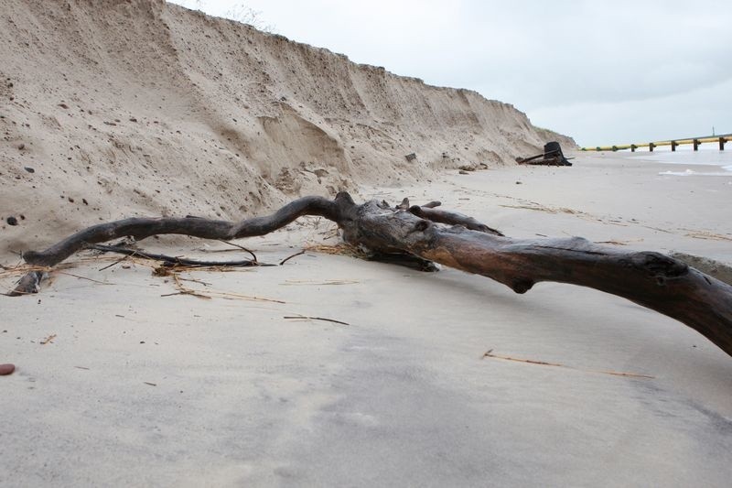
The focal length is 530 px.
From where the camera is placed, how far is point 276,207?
224 inches

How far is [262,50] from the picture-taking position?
906cm

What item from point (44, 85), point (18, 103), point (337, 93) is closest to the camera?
point (18, 103)

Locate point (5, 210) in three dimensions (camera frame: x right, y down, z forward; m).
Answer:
(-2.31, -0.22, 3.41)

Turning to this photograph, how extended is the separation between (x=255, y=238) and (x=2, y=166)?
191 centimetres

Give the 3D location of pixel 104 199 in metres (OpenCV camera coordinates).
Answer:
(-1.97, -0.34, 4.00)

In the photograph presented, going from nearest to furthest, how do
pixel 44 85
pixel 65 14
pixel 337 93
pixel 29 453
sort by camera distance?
pixel 29 453
pixel 44 85
pixel 65 14
pixel 337 93

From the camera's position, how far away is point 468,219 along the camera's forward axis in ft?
13.1

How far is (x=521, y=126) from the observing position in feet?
76.7

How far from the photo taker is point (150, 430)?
131 centimetres

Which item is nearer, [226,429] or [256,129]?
[226,429]

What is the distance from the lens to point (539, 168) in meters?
16.6

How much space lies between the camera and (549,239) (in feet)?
8.47

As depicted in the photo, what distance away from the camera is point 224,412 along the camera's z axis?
4.73ft

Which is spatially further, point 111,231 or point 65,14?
point 65,14

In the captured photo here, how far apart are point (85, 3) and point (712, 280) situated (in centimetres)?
696

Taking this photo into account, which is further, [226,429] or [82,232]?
[82,232]

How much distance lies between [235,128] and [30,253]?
3.69 metres

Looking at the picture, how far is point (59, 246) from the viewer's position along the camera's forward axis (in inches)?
121

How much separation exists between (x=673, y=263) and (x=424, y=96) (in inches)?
576

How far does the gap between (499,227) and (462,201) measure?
1700mm

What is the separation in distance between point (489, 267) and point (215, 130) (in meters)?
4.35

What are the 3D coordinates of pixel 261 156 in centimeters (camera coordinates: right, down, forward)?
(-127, -106, 645)
